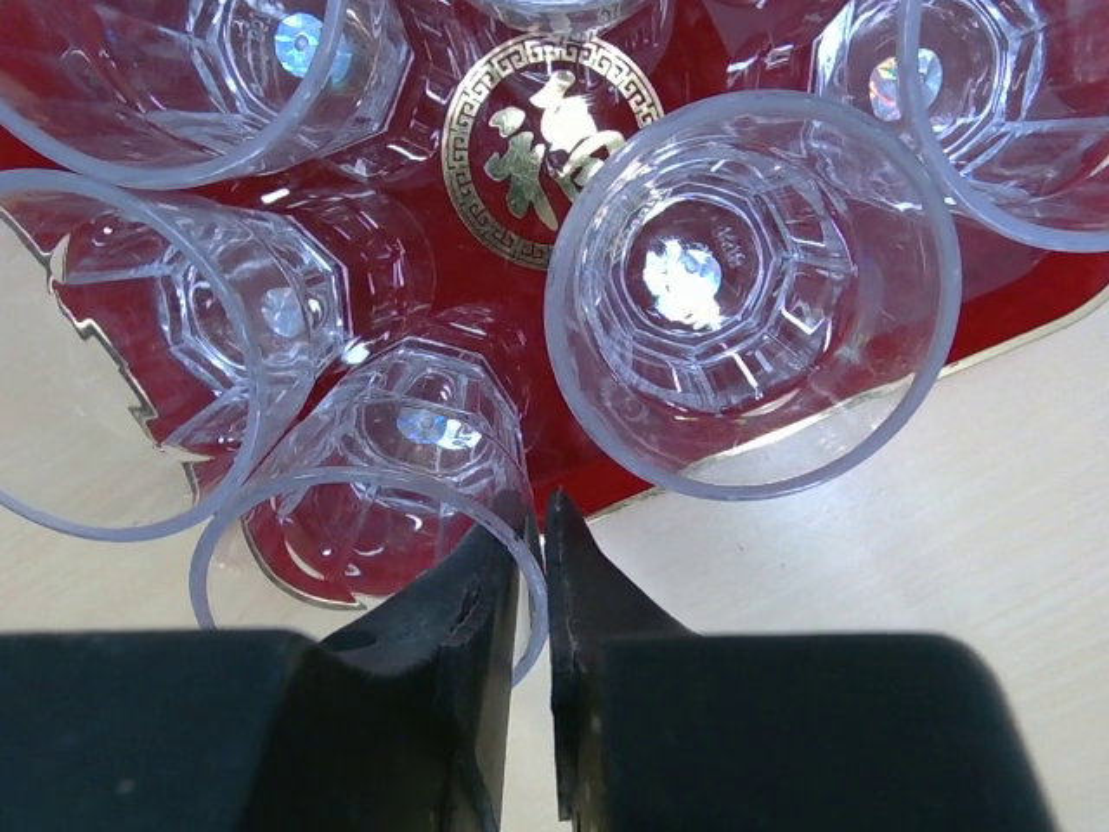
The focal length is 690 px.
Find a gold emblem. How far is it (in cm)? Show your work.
Position in the image: (572, 146)
Edges: (465, 223), (605, 42)
Size in the image = sqrt((605 - 465)^2 + (223 - 42)^2) = 229 px
Real size ≈ 5.2 cm
Distance = focal length * real size / size in the image = 690 * 5.2 / 229 = 15.7 cm
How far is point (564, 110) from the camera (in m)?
0.160
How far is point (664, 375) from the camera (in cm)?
16.6
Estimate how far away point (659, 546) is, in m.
0.200
